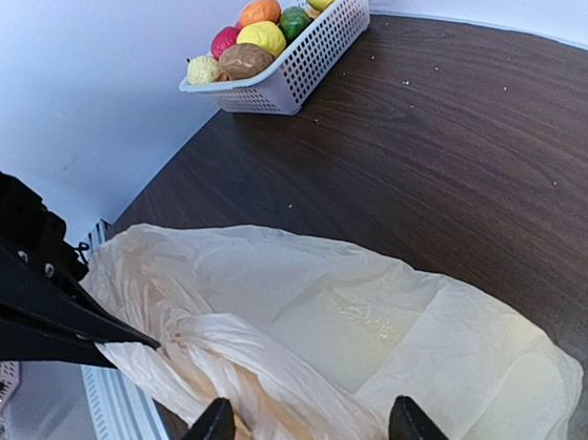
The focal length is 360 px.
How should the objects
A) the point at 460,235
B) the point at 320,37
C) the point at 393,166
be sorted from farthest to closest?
the point at 320,37 > the point at 393,166 > the point at 460,235

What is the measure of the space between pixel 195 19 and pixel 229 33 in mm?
166

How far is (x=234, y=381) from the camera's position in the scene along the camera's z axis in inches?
3.90

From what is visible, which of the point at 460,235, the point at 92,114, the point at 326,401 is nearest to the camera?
the point at 326,401

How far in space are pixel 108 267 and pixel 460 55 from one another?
0.500 m

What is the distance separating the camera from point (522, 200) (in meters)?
0.283

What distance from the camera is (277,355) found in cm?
10.7

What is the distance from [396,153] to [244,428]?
1.174 ft

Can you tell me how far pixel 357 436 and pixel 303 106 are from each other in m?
0.518

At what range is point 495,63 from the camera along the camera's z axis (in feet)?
1.283

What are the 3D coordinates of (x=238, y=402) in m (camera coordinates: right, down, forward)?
(-0.017, 0.054, 0.095)

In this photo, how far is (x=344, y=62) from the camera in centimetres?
56.4

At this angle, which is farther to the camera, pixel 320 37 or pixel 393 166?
pixel 320 37

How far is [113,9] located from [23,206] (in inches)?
23.55

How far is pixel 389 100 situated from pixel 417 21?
22.6cm

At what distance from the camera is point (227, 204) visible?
502mm

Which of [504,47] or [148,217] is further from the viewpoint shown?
[148,217]

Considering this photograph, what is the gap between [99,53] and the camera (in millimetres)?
559

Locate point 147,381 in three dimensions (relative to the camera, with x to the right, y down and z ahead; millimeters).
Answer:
(-47, 52, 100)

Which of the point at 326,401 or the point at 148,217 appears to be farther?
the point at 148,217

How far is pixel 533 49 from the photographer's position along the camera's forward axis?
1.211 feet

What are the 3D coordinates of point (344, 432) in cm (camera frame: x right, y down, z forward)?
(1.4, 6.1, 8.9)

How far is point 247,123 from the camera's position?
1.985 ft
